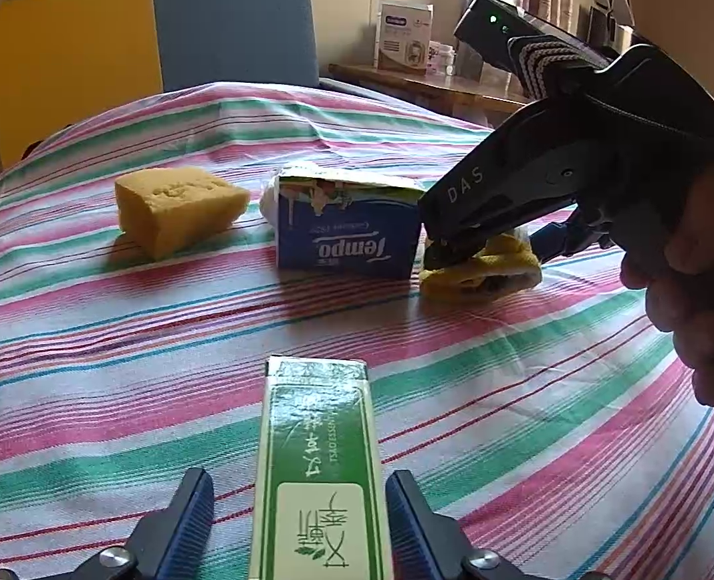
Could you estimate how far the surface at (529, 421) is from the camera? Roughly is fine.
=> ~15 cm
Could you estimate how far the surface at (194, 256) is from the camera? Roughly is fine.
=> ~22 cm
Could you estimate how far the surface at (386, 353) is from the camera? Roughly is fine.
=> ~17 cm
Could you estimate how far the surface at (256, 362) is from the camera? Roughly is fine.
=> ~16 cm
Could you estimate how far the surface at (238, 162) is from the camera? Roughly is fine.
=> ~35 cm
